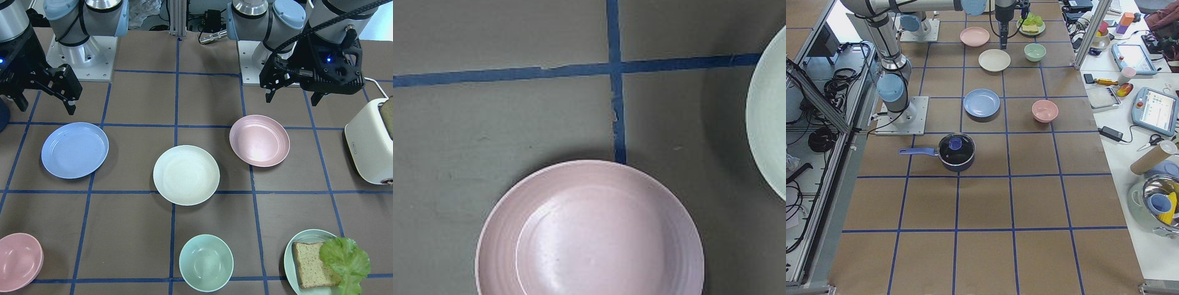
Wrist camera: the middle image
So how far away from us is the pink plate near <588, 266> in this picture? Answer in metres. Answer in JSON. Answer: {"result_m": 0.53}
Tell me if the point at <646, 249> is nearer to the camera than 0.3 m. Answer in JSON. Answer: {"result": false}
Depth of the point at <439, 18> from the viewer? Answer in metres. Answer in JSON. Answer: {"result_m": 0.50}
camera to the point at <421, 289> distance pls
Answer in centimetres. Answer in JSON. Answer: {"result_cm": 55}
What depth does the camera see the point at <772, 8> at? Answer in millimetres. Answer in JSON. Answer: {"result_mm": 481}
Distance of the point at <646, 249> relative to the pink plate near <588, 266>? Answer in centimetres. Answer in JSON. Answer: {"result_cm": 6}
